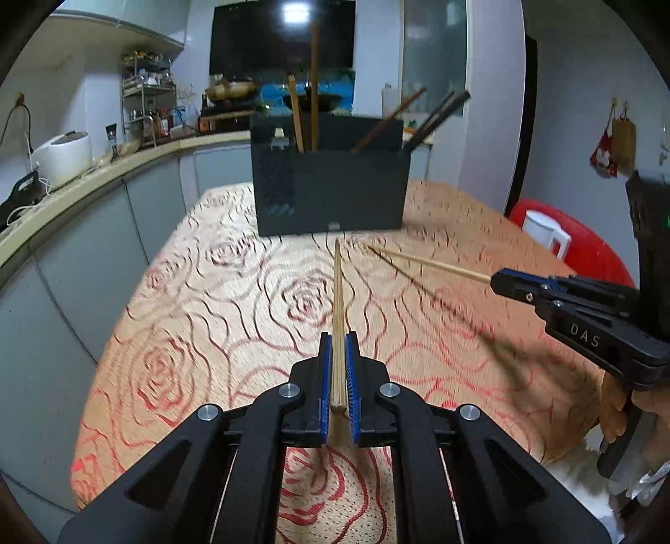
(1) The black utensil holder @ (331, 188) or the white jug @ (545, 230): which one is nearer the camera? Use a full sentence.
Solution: Between the black utensil holder @ (331, 188) and the white jug @ (545, 230), the lens is nearest to the black utensil holder.
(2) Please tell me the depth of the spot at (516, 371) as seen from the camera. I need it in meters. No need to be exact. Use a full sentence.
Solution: The range from the camera to the spot at (516, 371) is 0.17 m.
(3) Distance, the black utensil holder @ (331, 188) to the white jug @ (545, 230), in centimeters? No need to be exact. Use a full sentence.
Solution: Going straight from the black utensil holder @ (331, 188) to the white jug @ (545, 230) covers 68 cm.
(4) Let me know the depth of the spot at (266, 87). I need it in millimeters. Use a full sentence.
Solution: The range from the camera to the spot at (266, 87) is 1229 mm.
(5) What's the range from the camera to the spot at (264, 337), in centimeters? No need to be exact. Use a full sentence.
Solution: Measured from the camera, the spot at (264, 337) is 20 cm away.
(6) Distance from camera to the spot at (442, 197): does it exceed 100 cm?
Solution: nope
